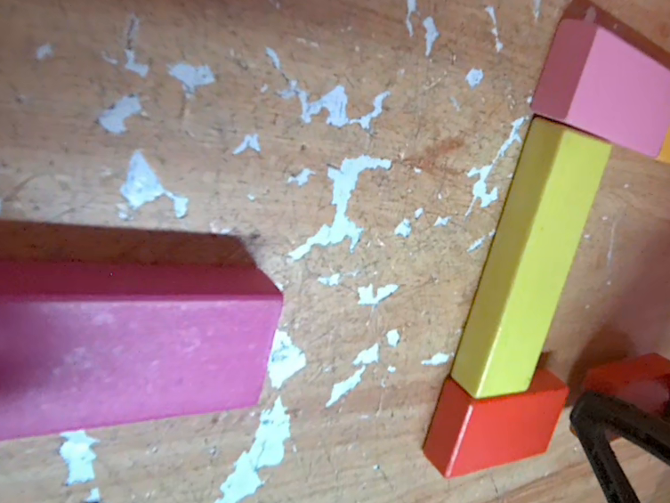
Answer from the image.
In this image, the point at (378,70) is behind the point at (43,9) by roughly 4.0 cm.
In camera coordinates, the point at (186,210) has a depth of 13.7 cm.
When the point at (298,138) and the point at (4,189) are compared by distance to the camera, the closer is the point at (4,189).
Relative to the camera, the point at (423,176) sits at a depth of 17.0 cm.
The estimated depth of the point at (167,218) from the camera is 13.6 cm.
